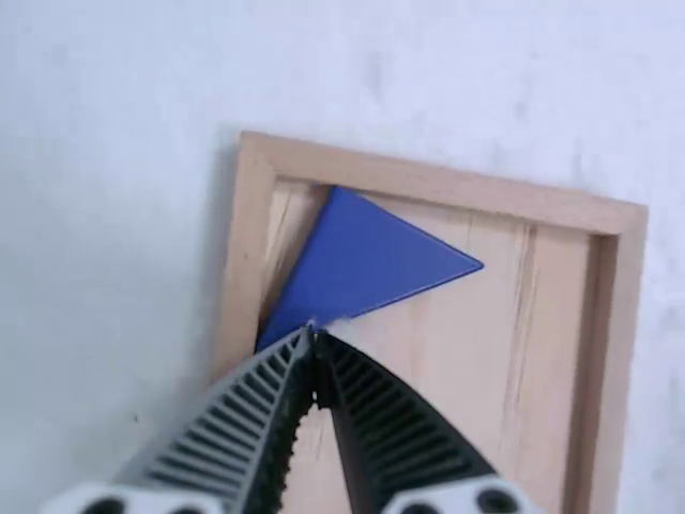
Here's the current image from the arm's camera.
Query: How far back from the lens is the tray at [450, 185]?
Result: 0.14 m
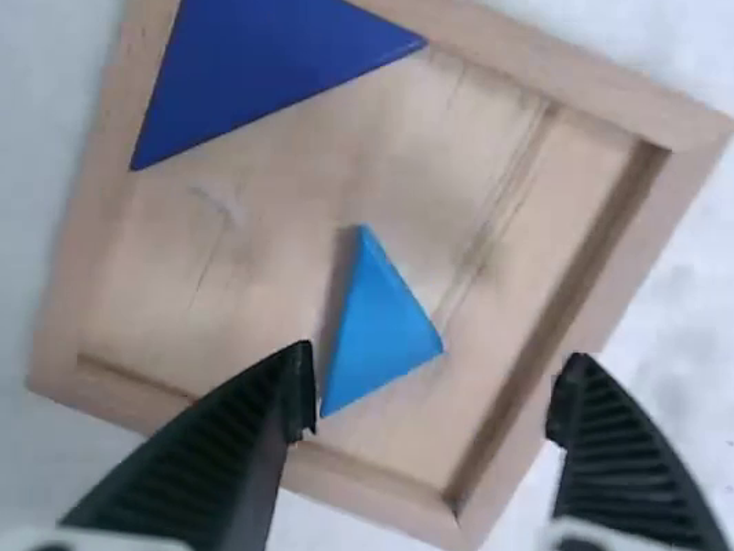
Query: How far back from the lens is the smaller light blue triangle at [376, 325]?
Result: 0.14 m
